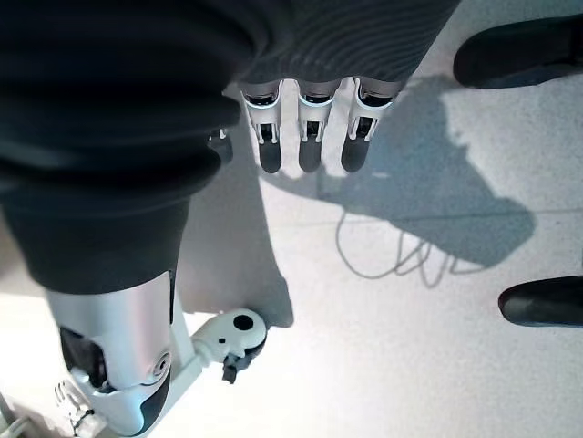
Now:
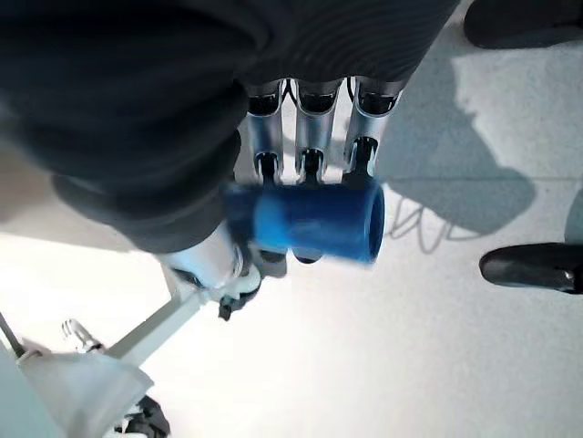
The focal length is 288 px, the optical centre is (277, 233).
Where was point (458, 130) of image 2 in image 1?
[458, 167]
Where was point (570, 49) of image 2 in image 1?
[563, 84]
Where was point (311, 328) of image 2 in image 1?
[323, 381]
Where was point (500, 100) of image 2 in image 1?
[497, 137]
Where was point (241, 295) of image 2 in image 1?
[247, 351]
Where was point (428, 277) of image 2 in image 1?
[445, 320]
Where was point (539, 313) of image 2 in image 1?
[568, 352]
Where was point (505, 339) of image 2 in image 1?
[535, 384]
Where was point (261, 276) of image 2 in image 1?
[267, 327]
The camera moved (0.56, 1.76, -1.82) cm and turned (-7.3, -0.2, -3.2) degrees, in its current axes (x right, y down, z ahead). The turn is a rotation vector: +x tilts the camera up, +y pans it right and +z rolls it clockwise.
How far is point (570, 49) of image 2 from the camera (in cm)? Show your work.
Same point in image 1: (563, 84)
Lens distortion: too large to triangulate
Depth by eye ≈ 34.1 cm
